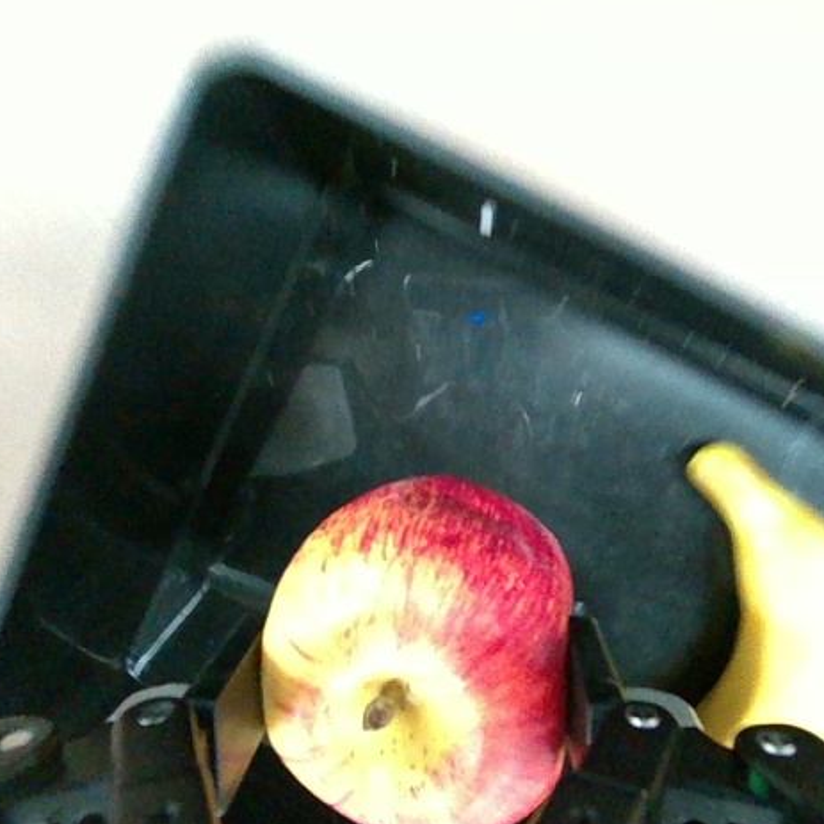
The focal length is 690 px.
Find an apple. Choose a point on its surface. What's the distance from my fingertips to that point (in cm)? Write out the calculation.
Where the fingertips would meet: at (417, 672), depth ≈ 16.4 cm
Apple: at (417, 654), depth ≈ 12.6 cm
Forward = object depth − fingertip depth = 12.6 − 16.4 = -3.8 cm
Right of the fingertips ≈ 0.2 cm
Down from the fingertips ≈ -1.8 cm
Distance = √(forward² + right² + down²) = √((-3.8)² + 0.2² + (-1.8)²) = 4.2 cm
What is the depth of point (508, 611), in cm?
13.0
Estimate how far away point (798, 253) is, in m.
0.236
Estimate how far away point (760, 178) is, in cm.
23.2
